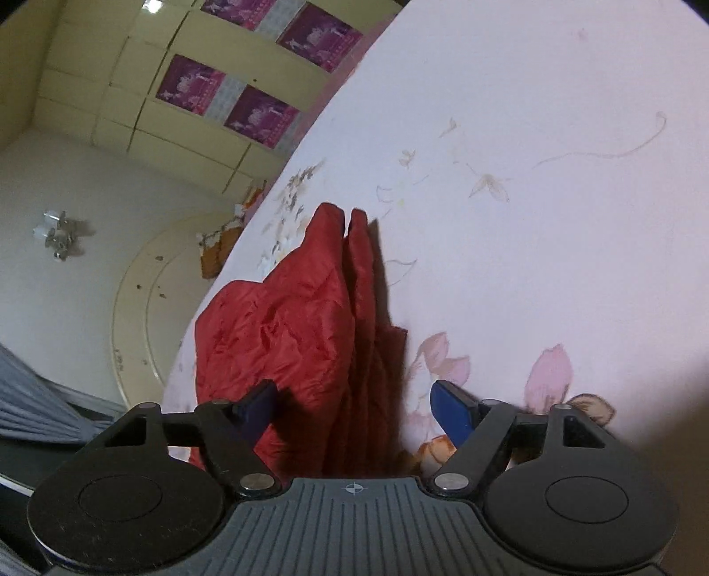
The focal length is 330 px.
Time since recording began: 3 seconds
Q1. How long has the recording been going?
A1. 3 seconds

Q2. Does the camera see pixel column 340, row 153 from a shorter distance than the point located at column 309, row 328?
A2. No.

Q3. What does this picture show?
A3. A black gripper reaches toward a bunched-up piece of red fabric lying on a pale surface with a floral pattern.

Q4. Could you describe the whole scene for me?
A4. The view is tilted, with a black two-fingered gripper along the bottom edge and a crumpled red cloth item in front of it on a pale, flower-patterned surface. Behind it are a pale wall with a shiny metal fixture and a cream-tiled section with purple-pink decorative panels. Some grey-blue draped fabric hangs at the left edge.

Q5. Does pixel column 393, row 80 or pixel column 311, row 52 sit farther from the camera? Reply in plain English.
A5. My answer is pixel column 311, row 52.

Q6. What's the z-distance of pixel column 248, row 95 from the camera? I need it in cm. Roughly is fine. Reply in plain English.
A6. Maybe 183 centimeters.

